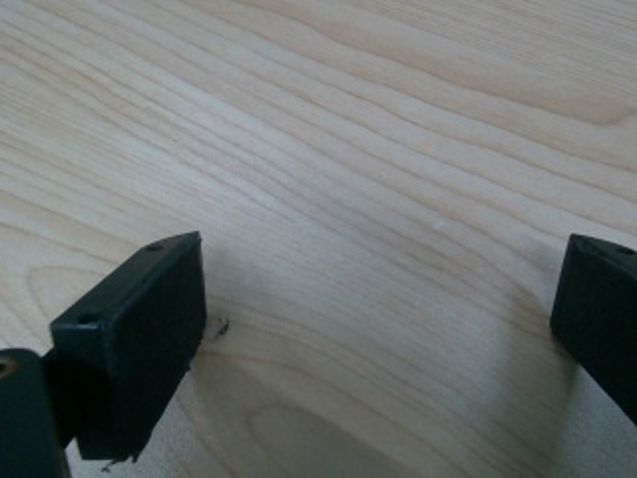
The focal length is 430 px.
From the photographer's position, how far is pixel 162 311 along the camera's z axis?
74 mm

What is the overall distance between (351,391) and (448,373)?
23 mm

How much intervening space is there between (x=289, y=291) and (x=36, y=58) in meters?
0.122

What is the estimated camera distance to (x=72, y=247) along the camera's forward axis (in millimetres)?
116

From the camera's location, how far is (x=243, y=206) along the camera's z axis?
120mm

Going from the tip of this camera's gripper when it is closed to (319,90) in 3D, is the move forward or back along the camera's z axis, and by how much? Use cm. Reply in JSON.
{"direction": "forward", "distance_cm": 2.5}

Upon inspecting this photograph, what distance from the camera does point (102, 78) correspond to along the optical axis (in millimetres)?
144

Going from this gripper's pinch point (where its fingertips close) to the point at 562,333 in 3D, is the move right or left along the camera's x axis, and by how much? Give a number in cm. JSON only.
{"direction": "right", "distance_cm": 4.2}

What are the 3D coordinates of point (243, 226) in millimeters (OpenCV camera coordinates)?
(-20, -3, 117)

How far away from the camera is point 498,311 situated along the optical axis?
104mm

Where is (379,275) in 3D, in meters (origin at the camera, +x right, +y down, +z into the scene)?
(0.015, 0.009, 0.109)

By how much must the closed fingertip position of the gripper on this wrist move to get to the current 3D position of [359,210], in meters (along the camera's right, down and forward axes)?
(-0.002, -0.014, 0.006)

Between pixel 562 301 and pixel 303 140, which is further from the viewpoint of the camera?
pixel 303 140

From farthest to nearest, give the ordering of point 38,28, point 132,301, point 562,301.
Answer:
point 38,28, point 562,301, point 132,301

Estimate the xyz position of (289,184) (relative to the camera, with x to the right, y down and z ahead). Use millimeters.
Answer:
(-8, -15, 122)

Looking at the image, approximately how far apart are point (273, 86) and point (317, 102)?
16 millimetres

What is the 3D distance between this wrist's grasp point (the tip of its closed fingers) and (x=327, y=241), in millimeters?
12

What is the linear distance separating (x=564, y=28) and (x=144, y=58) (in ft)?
0.474

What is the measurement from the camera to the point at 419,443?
0.093 meters

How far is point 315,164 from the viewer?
0.409 feet

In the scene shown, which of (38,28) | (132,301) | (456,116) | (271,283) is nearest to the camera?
(132,301)

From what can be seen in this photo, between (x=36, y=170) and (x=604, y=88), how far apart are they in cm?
17.5

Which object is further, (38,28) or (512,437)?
(38,28)

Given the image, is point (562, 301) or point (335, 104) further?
point (335, 104)

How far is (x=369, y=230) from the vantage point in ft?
0.377

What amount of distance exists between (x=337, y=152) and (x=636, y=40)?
11.2 centimetres

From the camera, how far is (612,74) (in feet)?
0.446
